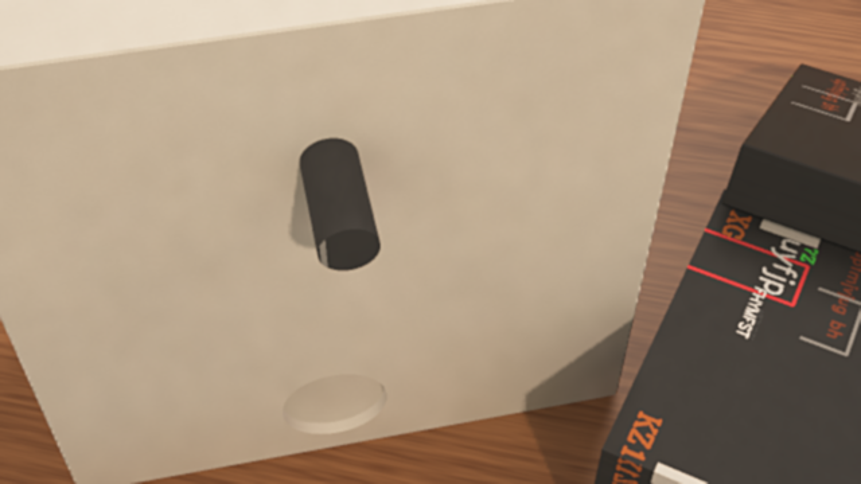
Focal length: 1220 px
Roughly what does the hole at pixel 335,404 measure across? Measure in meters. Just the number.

0.03

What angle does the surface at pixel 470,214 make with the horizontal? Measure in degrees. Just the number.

90

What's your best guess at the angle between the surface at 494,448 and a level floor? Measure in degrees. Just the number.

0

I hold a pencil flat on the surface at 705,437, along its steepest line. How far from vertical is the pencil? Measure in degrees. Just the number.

90

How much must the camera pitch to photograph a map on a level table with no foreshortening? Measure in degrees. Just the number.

40

